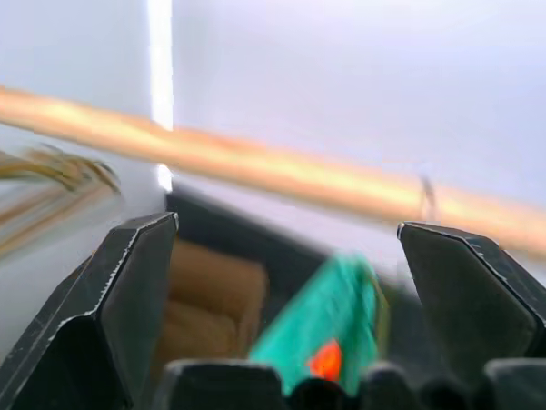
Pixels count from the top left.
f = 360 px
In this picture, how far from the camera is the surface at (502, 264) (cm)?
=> 7.2
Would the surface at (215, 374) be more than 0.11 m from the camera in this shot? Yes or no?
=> no
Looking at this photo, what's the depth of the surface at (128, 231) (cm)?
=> 7.8
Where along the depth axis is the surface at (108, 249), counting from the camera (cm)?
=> 7.1
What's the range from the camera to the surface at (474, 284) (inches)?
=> 2.9
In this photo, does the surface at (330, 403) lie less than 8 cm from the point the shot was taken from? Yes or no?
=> yes
